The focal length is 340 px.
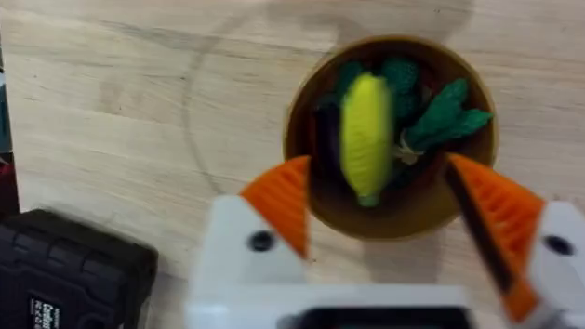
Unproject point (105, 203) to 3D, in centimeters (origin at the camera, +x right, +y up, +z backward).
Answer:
(-21.5, -4.5, -38.7)

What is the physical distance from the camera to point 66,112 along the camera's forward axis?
378mm

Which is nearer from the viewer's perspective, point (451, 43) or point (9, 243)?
point (451, 43)

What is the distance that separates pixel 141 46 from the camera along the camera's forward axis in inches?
13.78

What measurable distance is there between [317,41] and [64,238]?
0.349 meters

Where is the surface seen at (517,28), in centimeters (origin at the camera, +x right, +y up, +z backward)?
(19.0, 11.5, -28.9)

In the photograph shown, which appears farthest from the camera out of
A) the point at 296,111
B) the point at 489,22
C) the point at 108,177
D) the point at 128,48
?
the point at 108,177

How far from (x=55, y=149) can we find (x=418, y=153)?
1.284 feet

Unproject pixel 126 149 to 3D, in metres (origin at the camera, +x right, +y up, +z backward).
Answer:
(-0.184, 0.017, -0.373)

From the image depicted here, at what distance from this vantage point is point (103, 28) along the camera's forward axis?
35.4 centimetres

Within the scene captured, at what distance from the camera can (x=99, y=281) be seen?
35.6 centimetres

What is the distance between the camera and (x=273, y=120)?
338 millimetres

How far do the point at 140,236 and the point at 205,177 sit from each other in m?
0.109

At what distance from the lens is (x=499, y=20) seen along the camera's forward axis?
0.954 feet

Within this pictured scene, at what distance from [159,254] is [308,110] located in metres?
0.242

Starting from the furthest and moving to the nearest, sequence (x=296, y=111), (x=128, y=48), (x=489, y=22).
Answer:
(x=128, y=48) > (x=489, y=22) > (x=296, y=111)

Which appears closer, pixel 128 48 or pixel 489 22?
pixel 489 22

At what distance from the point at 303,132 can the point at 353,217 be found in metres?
0.082

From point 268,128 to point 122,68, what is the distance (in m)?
0.170

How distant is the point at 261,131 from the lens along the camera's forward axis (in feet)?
1.122

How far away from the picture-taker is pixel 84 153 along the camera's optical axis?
38.3 centimetres

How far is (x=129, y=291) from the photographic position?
0.360m

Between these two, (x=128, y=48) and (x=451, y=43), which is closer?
(x=451, y=43)
